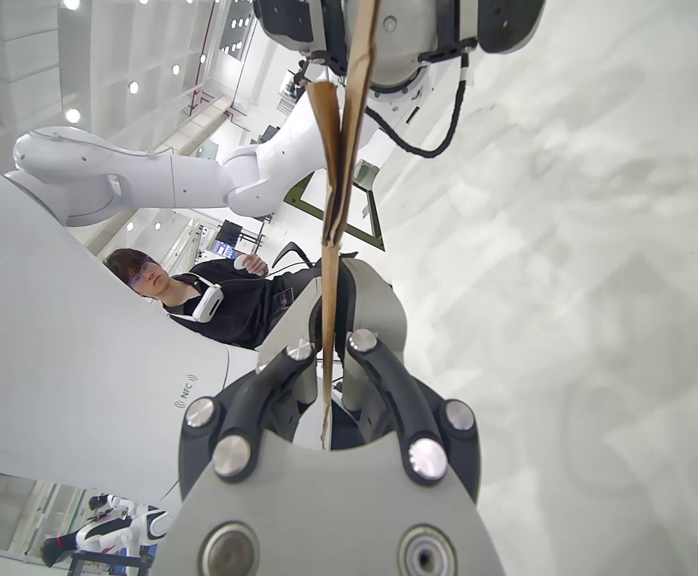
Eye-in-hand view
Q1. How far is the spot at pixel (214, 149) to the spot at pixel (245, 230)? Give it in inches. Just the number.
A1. 87.2

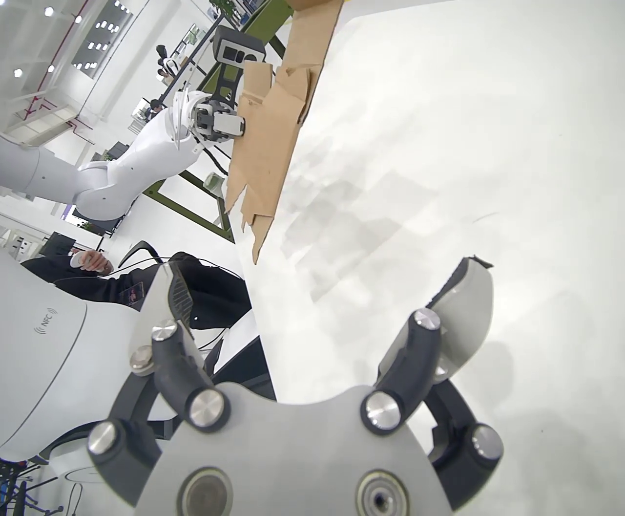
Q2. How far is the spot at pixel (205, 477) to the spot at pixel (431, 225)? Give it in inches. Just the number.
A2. 10.2

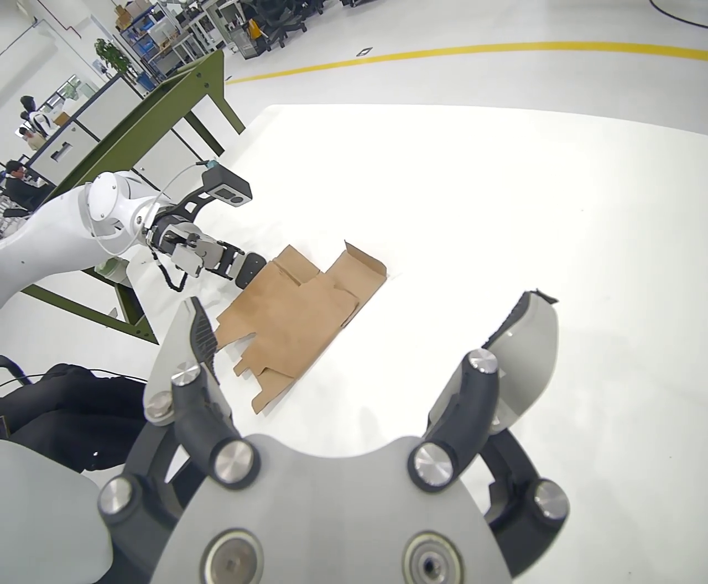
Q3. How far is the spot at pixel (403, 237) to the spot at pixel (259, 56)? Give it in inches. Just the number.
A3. 205.3

